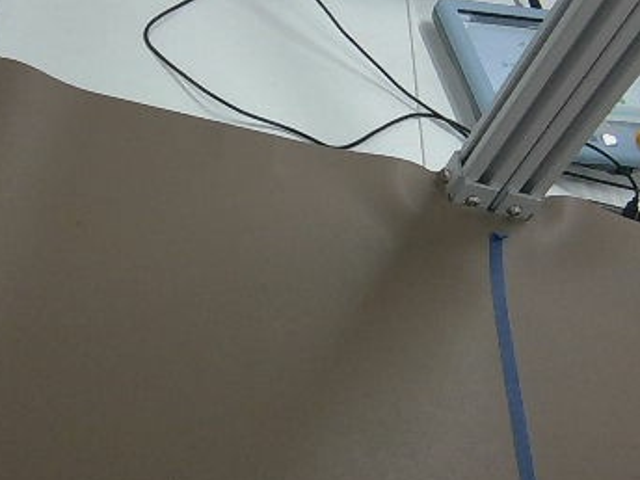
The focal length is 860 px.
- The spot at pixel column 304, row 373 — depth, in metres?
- 0.500 metres
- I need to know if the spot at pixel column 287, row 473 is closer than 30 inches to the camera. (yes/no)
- yes
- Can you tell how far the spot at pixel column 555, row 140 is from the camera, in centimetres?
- 57.7 centimetres
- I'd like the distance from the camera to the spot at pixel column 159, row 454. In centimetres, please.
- 44.2 centimetres
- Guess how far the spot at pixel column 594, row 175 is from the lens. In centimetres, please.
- 88.3 centimetres
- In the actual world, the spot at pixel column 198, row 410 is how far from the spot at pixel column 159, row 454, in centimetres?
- 3.3 centimetres
